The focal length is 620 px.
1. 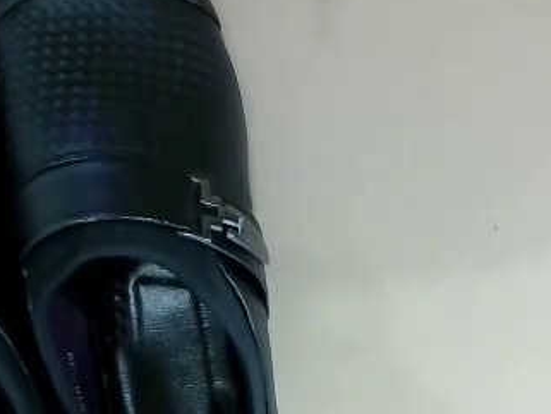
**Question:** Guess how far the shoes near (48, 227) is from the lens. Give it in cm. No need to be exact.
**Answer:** I'd estimate 17 centimetres.

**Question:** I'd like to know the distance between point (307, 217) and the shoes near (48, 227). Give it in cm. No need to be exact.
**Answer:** Around 13 centimetres.

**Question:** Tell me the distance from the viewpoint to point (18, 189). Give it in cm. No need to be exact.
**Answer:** Point (18, 189) sits about 18 centimetres away.

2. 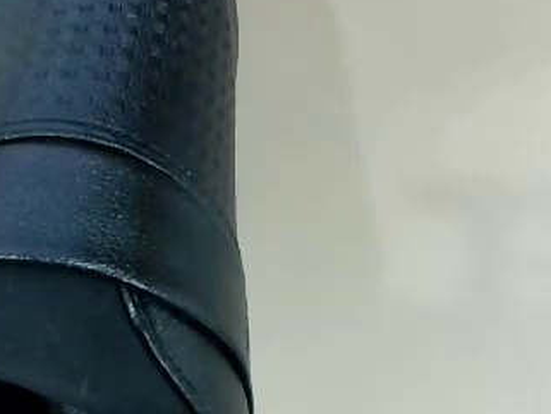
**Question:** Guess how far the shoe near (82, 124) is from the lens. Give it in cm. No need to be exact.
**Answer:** Around 10 centimetres.

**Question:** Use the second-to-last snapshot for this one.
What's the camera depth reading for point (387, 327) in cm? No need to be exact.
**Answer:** It's 28 centimetres away.

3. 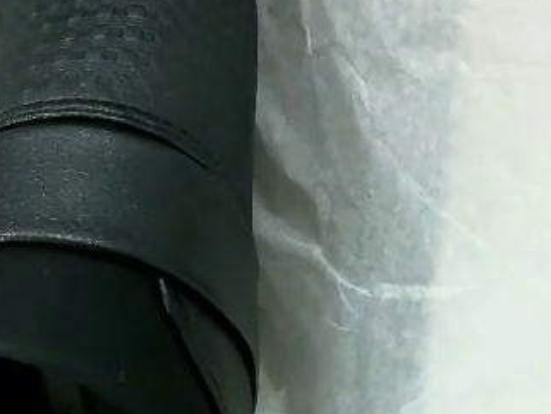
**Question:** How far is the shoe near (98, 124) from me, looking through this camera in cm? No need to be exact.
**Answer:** Maybe 10 centimetres.

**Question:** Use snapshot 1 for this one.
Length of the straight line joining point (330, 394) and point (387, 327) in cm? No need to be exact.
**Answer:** About 4 centimetres apart.

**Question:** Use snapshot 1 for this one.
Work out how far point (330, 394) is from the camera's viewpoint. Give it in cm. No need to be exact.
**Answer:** It's 28 centimetres away.

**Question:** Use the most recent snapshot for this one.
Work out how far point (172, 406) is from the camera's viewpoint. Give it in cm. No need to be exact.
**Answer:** 9 centimetres or so.

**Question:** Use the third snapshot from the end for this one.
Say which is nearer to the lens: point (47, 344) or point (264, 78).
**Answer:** It's point (47, 344).

